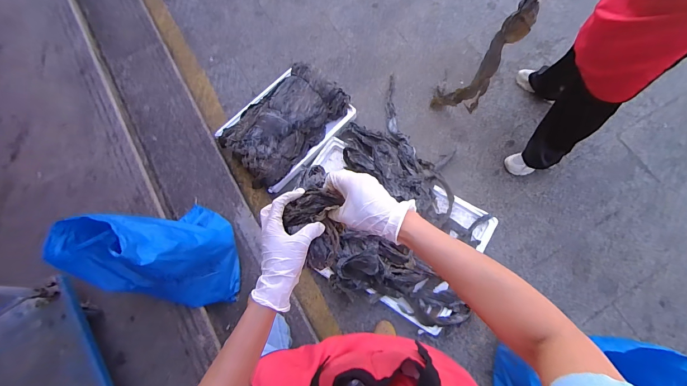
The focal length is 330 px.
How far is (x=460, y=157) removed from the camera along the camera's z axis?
5.427 feet

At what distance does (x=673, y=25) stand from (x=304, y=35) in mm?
1589

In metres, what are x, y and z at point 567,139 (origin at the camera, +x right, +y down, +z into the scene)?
(0.988, -0.234, 1.421)

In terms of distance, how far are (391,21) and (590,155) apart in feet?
4.266

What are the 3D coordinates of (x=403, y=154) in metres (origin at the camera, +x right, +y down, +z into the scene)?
(0.301, -0.191, 1.611)

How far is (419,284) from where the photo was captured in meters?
1.413

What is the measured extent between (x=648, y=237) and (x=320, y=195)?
1826mm

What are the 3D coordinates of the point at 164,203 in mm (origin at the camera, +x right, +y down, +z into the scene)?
(-788, 45, 1450)

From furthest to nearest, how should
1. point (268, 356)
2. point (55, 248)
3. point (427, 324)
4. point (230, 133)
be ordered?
point (230, 133) > point (427, 324) > point (55, 248) > point (268, 356)

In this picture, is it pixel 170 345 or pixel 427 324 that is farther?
pixel 427 324

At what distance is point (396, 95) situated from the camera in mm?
1764

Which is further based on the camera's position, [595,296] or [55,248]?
[595,296]

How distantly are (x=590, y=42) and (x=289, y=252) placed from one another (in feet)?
4.227

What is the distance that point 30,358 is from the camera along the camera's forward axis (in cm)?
105.4

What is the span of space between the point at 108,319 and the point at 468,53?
2.089m

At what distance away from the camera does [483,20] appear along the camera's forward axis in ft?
6.081

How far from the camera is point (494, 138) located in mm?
1676

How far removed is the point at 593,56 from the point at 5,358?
2.219 m

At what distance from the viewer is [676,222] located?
60.44 inches

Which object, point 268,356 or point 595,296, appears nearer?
point 268,356

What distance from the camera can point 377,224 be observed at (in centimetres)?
43.2

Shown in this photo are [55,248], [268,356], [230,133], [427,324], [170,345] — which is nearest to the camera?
[268,356]

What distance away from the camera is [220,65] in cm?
184.9
